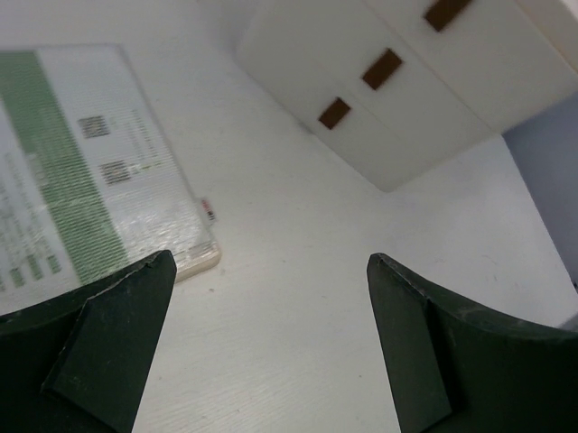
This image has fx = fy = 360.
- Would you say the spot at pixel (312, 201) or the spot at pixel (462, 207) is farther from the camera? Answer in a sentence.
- Of the two, the spot at pixel (312, 201) and the spot at pixel (462, 207), the farther is the spot at pixel (462, 207).
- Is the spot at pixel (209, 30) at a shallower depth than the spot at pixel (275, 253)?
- nope
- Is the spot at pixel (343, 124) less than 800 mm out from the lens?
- yep
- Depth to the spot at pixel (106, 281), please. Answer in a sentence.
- The estimated depth of the spot at pixel (106, 281) from the camera is 106 mm.
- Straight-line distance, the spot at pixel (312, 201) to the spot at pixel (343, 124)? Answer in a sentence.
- The spot at pixel (312, 201) and the spot at pixel (343, 124) are 97 mm apart.
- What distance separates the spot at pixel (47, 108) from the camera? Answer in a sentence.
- The z-distance from the camera to the spot at pixel (47, 108) is 293 mm.
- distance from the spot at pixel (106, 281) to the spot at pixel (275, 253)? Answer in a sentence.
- The estimated distance from the spot at pixel (275, 253) to the spot at pixel (106, 281) is 256 mm.
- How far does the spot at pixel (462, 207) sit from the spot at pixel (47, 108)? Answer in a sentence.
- The spot at pixel (462, 207) lies at a distance from the spot at pixel (47, 108) of about 546 mm.
